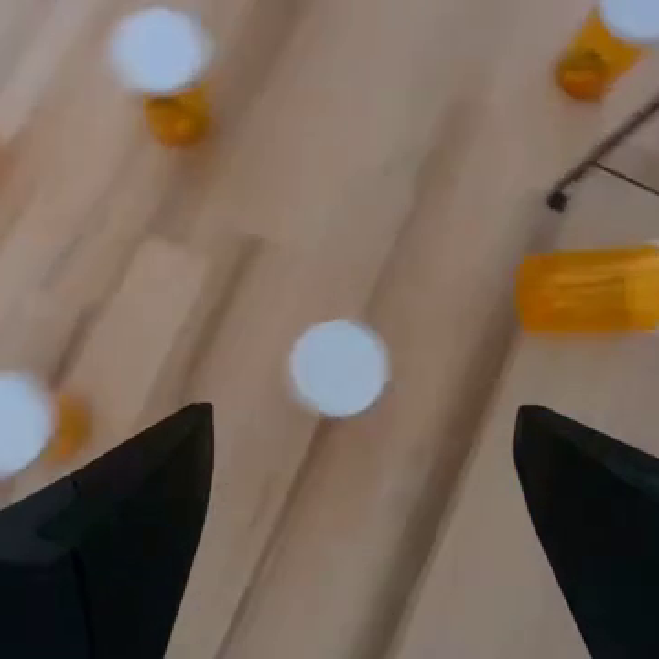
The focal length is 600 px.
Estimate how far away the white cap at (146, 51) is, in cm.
29.7
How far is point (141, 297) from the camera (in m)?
0.339
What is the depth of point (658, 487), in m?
0.073
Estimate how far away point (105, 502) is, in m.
0.067
